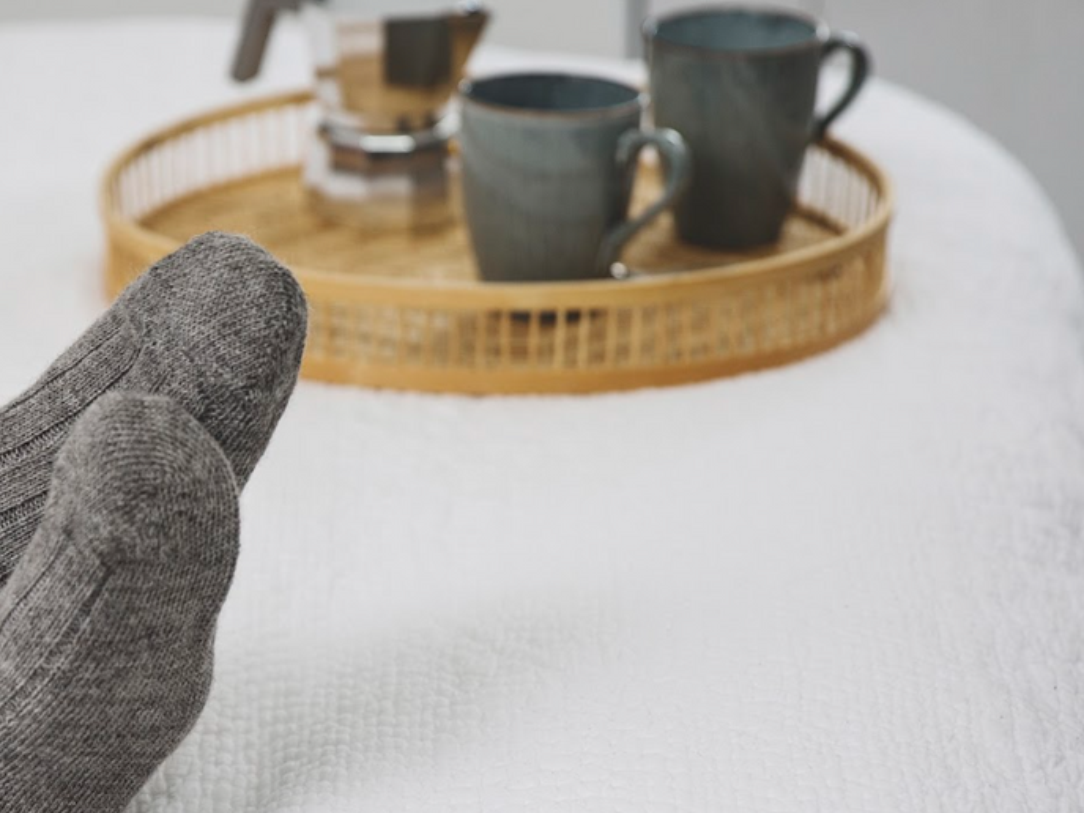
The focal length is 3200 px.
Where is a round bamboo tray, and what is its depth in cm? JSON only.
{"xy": [478, 319], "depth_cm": 150.4}
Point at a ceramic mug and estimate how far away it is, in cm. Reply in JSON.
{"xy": [555, 172], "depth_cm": 152.2}
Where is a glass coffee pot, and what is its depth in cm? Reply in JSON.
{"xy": [374, 82], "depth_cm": 168.2}
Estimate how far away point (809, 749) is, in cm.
116.3
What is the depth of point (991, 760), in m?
1.167
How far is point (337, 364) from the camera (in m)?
1.522
